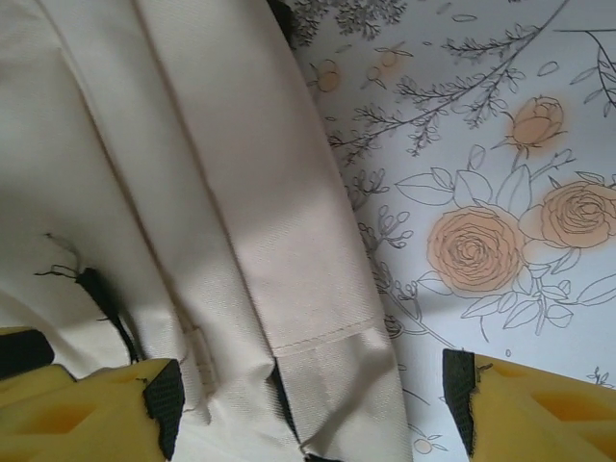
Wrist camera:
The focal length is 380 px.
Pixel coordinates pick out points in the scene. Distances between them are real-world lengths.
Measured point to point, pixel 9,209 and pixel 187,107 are 8.8 cm apart.
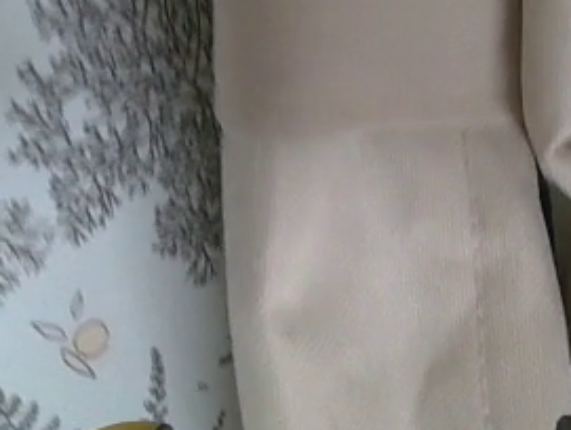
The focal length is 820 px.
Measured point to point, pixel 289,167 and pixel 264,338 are 2.9 cm apart.
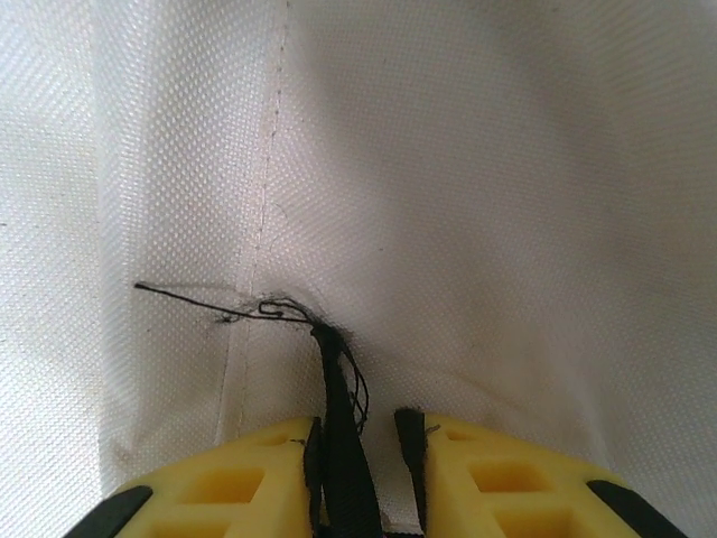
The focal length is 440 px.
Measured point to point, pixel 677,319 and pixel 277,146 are 8.9 cm apart.
